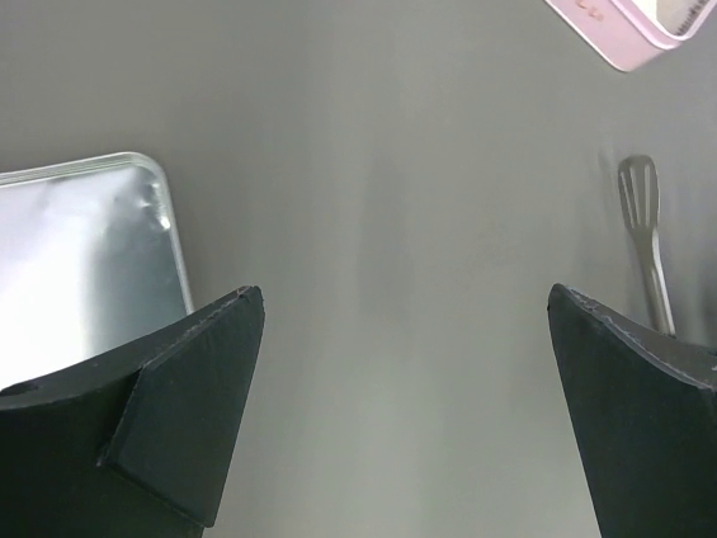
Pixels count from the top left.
What is the current distance between the fingertips and the shiny tray at (88,272)?
=> Roughly 237 millimetres
